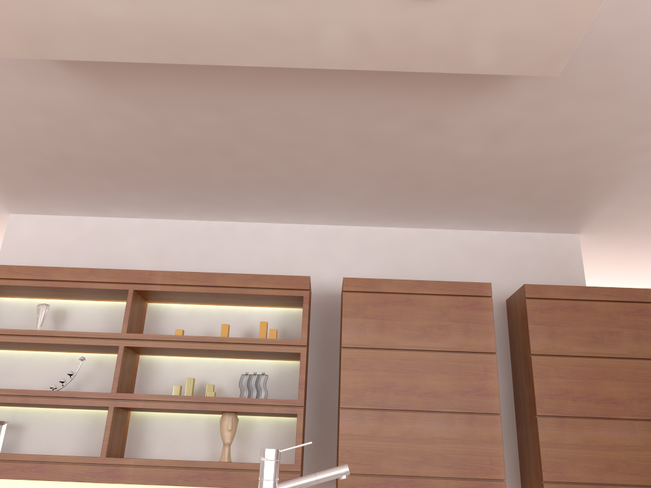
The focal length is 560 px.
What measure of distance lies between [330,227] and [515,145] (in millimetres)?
1467

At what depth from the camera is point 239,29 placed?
199 cm

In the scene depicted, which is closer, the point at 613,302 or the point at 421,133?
the point at 421,133

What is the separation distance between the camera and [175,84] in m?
2.52

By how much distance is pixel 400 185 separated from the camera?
11.0ft

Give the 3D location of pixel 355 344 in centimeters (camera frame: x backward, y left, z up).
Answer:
(-328, -18, -59)

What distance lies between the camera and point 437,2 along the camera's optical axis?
1.84m

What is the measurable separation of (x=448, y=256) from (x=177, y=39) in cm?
244

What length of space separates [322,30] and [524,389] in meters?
2.44

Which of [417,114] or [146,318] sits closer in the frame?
[417,114]

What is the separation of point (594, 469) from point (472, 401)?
2.37 feet

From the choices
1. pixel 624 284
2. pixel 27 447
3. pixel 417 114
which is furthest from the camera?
pixel 624 284

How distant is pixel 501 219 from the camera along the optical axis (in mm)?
3756

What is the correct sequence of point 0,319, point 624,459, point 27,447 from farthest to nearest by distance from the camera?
1. point 0,319
2. point 27,447
3. point 624,459

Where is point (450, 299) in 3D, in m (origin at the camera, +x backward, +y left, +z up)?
(-3.38, -0.75, -0.33)

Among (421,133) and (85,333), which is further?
(85,333)

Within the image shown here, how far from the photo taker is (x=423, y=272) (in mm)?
3833

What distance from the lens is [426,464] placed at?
10.00 ft

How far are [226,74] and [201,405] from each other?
180cm

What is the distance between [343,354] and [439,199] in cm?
112

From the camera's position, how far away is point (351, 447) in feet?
10.1

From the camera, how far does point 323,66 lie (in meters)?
2.16

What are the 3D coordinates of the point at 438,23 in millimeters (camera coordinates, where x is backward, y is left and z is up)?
(-1925, -388, 754)
